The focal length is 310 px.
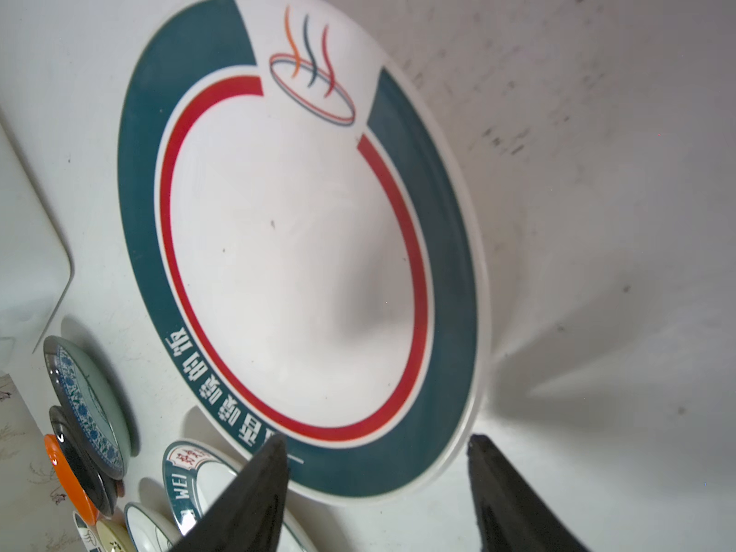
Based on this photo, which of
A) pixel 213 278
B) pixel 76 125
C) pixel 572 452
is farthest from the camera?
pixel 76 125

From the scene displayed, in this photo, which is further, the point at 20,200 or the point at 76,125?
the point at 20,200

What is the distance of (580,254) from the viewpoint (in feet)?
0.26

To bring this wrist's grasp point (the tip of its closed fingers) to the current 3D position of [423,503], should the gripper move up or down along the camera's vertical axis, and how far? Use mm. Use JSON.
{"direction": "down", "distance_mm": 41}

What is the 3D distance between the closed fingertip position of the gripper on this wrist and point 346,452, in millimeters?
44

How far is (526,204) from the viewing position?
0.264ft

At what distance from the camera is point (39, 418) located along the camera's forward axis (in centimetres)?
59.9

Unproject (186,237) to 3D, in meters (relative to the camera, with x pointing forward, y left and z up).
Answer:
(0.154, 0.089, 0.018)

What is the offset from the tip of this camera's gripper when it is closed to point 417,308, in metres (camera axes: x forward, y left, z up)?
(0.005, -0.015, 0.040)

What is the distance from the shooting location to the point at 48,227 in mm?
255

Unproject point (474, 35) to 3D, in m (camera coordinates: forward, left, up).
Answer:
(0.076, -0.026, 0.055)

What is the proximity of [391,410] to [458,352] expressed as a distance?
0.04m

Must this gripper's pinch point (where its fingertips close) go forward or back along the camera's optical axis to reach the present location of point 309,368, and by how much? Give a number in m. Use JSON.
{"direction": "forward", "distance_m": 0.042}

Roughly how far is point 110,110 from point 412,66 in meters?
0.18

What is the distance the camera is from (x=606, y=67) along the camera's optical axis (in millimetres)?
66

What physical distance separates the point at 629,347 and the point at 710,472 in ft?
0.12

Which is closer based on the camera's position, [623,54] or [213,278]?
[623,54]

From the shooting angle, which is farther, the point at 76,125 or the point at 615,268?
the point at 76,125

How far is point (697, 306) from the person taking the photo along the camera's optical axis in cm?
6.9

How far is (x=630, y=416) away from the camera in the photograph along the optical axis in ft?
0.27

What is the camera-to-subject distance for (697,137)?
0.203 feet

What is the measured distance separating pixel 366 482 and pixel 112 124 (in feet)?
0.71

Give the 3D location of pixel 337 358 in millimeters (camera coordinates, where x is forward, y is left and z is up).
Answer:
(127, 12, -31)

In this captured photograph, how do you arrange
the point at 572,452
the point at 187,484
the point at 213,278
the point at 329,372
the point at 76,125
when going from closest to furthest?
the point at 572,452, the point at 329,372, the point at 213,278, the point at 76,125, the point at 187,484

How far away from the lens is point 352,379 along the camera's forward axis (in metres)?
0.13

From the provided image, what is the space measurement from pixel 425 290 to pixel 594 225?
45 millimetres

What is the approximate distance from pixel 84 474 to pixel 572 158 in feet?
2.14
